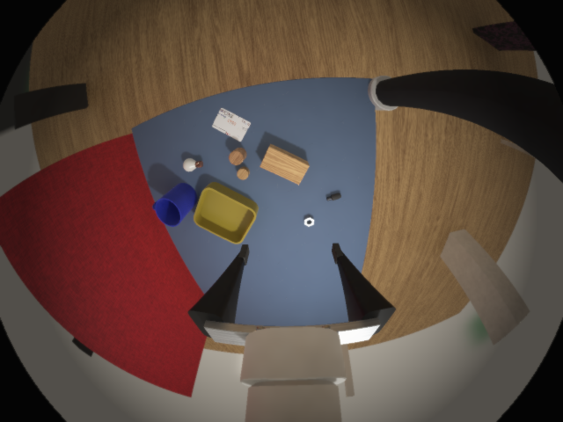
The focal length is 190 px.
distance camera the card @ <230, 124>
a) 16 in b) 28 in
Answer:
a
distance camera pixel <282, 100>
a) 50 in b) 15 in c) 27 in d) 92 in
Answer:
b
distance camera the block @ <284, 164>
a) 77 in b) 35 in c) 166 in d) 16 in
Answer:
d
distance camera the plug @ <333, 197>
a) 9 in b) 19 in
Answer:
b
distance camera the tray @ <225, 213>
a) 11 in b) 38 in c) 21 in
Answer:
c
